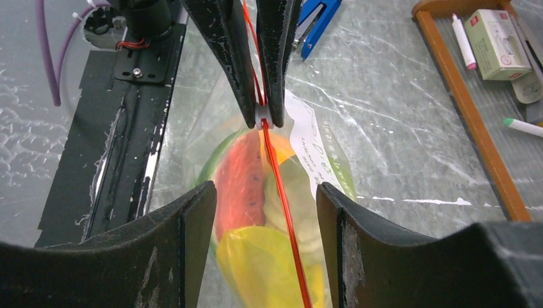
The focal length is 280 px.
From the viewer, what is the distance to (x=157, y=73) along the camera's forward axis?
15.63 inches

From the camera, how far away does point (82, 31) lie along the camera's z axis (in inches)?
16.28

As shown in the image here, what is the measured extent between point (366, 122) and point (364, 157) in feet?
0.184

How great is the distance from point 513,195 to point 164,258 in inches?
18.03

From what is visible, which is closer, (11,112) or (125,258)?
(125,258)

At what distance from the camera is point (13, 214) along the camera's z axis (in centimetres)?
32.2

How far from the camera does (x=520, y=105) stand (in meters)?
0.437

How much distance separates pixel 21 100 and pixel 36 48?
0.278ft

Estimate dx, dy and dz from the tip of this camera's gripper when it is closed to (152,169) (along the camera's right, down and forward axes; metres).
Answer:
(-0.154, 0.003, 0.209)

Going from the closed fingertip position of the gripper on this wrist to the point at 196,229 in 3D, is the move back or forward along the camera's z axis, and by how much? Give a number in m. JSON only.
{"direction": "back", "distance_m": 0.038}

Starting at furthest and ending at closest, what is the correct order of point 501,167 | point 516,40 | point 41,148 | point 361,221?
point 516,40 > point 501,167 > point 41,148 > point 361,221

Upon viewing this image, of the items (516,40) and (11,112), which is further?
(516,40)

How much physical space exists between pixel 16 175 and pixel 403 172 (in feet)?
1.643

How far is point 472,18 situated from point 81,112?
610mm

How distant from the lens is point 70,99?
37.6cm

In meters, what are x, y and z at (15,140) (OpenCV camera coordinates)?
(-0.334, -0.016, 0.351)

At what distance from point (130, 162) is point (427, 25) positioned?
0.506m

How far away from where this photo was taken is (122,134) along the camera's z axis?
367mm

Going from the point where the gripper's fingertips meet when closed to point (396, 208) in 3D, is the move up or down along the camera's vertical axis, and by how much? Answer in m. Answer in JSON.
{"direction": "down", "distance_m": 0.057}

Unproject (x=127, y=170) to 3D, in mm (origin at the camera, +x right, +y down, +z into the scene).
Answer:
(-191, 23, 354)

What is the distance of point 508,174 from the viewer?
0.381 metres

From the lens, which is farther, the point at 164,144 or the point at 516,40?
the point at 516,40

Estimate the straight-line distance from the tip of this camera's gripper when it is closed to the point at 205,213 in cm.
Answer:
3.6

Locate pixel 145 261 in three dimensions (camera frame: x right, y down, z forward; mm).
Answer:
(-33, 27, 69)

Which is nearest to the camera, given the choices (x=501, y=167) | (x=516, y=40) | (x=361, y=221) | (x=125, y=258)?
(x=125, y=258)

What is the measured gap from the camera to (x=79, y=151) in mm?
352

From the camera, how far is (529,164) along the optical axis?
0.412 metres
